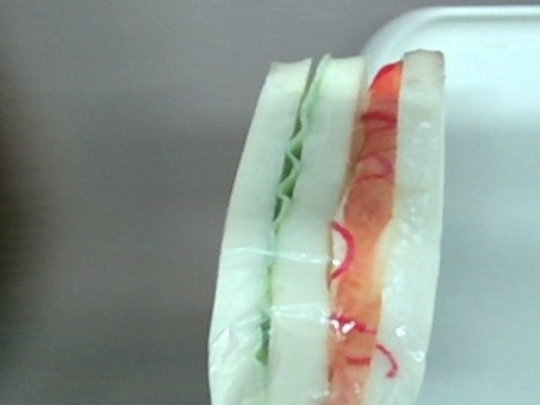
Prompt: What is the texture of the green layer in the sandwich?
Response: Wavy and ruffled

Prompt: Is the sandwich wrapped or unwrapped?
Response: Wrapped in clear plastic

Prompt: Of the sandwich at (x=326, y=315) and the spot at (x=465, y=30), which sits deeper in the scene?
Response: spot at (x=465, y=30)

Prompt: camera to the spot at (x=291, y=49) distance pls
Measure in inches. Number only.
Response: 10.4

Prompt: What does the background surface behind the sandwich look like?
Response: It is a plain, smooth grey surface with a pale, round-cornered object on the right.

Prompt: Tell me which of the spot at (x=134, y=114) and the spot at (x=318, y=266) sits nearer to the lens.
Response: spot at (x=318, y=266)

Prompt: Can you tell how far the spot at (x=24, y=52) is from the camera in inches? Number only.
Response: 11.0

